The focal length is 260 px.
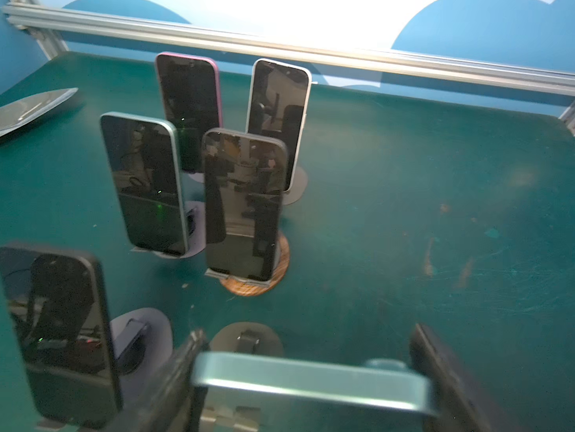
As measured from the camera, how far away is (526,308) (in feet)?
1.02

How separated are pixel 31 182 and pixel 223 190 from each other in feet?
1.19

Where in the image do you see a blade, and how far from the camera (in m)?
(17, 112), 0.467 m

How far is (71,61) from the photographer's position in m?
0.60

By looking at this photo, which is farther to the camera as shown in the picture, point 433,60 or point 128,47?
point 128,47

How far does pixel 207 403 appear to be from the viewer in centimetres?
8.0

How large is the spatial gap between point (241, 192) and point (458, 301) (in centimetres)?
28.2

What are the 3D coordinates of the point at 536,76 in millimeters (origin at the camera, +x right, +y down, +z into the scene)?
(470, -245, 448)

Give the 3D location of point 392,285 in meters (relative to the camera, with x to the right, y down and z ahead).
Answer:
(0.130, 0.078, 0.325)

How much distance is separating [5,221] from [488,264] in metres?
0.64

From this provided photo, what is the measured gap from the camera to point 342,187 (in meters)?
0.41

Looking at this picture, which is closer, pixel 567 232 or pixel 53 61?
pixel 567 232

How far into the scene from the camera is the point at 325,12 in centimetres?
47.0

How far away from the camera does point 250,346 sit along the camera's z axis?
11.04 inches

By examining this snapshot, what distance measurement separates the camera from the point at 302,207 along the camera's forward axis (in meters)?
0.39

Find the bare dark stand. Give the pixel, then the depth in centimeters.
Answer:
[247, 337], 28.7 centimeters

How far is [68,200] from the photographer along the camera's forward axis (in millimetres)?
396

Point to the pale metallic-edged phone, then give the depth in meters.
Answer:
(312, 382), 0.070 meters

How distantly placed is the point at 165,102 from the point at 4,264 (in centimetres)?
21.2

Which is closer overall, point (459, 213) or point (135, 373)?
point (135, 373)
